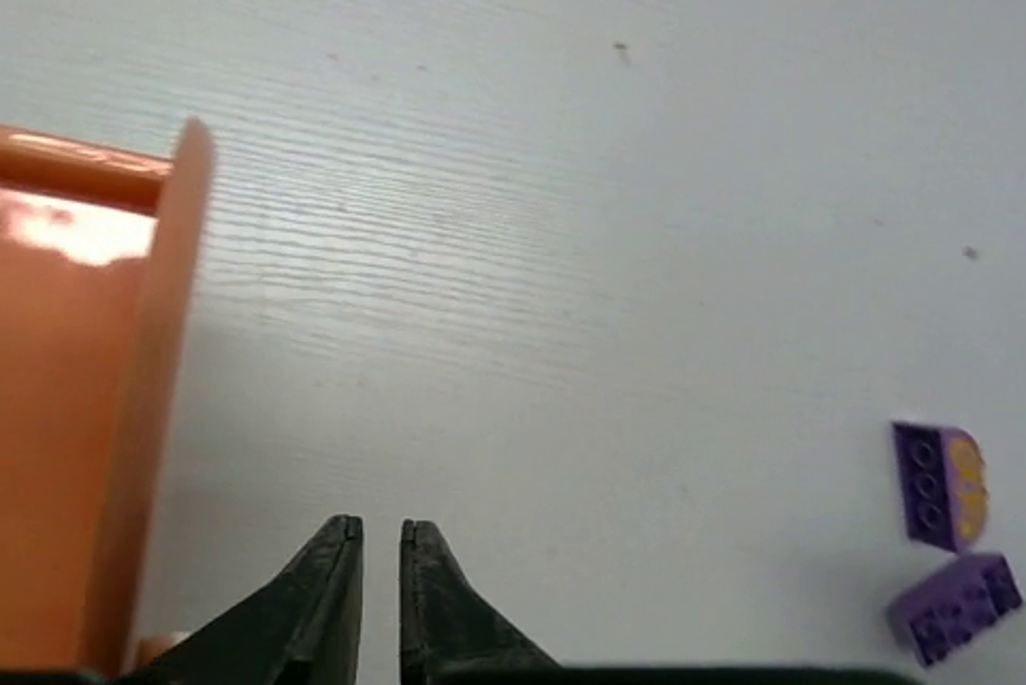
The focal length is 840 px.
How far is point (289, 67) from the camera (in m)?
0.34
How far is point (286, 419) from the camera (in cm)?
35.8
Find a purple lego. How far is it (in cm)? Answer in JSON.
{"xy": [969, 596], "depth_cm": 41.6}
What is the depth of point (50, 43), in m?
0.32
